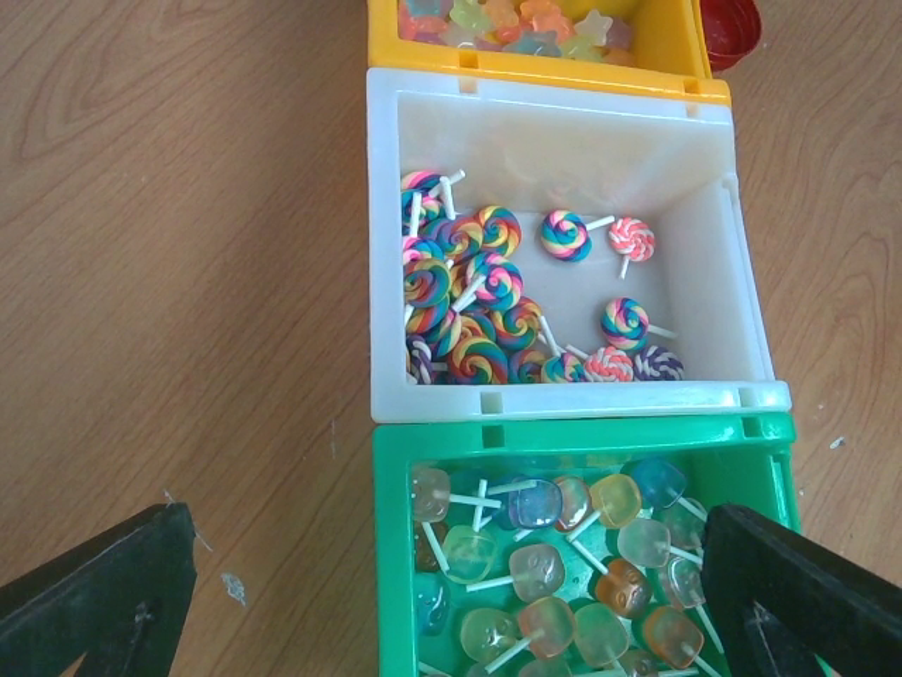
- Seen from the camera, would moving rightward make the gripper's sideways miss of the red round lid worse? Format: JSON
- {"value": "no"}
- If we cropped this photo down to only its right half, would the red round lid still be in it? Format: JSON
- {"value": "yes"}
